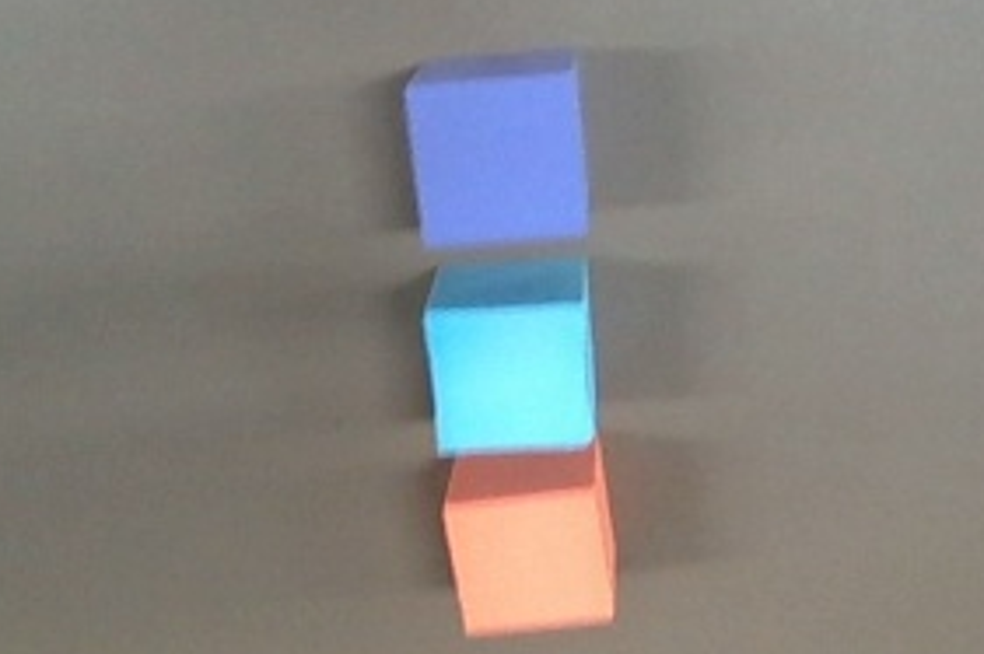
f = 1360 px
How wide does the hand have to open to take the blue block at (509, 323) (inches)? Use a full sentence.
Edge to edge, the blue block at (509, 323) spans 2.5 inches.

